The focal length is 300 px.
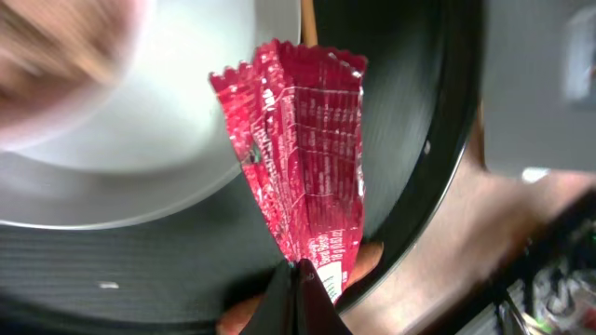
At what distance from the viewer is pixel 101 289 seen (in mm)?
162

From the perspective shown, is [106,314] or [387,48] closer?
[106,314]

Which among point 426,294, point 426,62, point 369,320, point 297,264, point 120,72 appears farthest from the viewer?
point 426,294

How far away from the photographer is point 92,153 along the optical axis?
14.8 cm

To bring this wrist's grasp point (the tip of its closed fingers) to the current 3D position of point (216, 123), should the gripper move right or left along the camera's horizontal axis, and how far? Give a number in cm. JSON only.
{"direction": "left", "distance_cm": 4.5}

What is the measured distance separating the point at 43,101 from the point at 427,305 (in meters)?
0.33

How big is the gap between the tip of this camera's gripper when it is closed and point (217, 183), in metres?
0.10

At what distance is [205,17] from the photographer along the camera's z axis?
156 mm

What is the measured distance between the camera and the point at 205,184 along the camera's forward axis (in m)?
0.17

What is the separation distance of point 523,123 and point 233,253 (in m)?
0.25

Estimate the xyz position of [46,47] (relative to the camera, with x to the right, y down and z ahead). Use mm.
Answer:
(-90, -43, 106)

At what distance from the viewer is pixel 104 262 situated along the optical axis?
0.16 meters

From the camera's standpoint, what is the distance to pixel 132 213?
161 millimetres

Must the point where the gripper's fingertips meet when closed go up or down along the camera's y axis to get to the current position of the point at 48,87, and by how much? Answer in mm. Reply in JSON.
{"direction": "up", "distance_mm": 63}

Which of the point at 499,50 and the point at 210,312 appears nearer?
the point at 210,312

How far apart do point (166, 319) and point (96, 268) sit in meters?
0.05

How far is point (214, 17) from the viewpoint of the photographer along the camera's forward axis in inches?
6.20

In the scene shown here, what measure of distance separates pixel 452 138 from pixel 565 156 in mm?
83

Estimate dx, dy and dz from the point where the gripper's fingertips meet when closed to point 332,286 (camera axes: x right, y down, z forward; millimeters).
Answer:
(14, 10, 17)

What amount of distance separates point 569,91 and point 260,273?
0.25 m

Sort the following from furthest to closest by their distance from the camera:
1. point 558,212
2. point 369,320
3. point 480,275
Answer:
point 558,212 > point 480,275 > point 369,320

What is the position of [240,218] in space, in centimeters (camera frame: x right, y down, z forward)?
(-3.6, 3.1, 18.8)

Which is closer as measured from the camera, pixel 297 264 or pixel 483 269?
pixel 297 264

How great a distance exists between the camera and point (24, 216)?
13.8cm

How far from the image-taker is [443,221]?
27.8 centimetres

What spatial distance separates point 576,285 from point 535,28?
1.040 feet

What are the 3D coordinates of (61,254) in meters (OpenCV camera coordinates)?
(-0.120, 0.044, 0.151)
